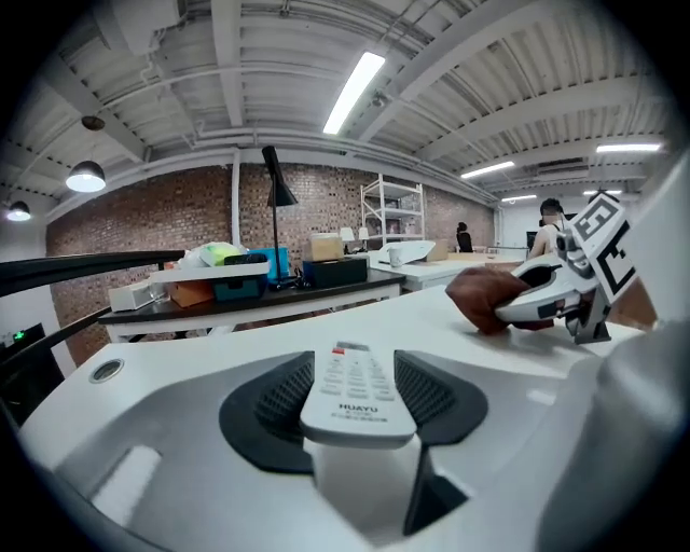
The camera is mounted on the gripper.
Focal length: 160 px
The spot at 381,121 or the spot at 214,366: which one is nearer the camera? -> The spot at 214,366 is closest.
How far from the camera would you say the spot at 453,240 is? -> It's roughly 4.17 m from the lens.
Work out how far the spot at 323,345 is from the camera's viewpoint. -> Depth: 0.20 m.
How far into the scene is the spot at 288,169, counting from the camera? -> It's roughly 2.36 m from the lens.
How far off is the spot at 314,210 from whoever took this picture? -> It's about 2.61 m away.
I'd like the distance from the camera to the spot at 295,234. -> Maybe 2.55 m.
